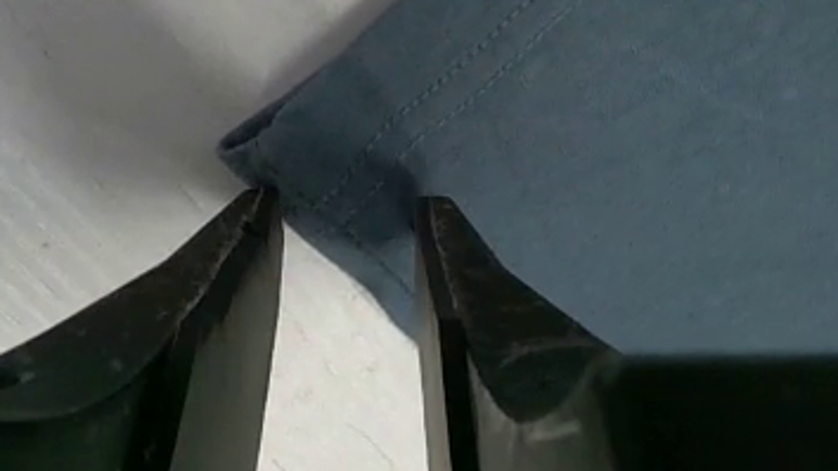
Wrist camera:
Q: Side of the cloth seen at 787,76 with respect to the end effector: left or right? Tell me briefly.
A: For the cloth seen at 787,76, it's right.
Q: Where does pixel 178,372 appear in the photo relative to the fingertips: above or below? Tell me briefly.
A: Pixel 178,372 appears below the fingertips in the photo.
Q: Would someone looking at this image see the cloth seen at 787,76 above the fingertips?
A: Yes.
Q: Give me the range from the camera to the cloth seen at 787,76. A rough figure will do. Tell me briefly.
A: Somewhere near 155 millimetres.
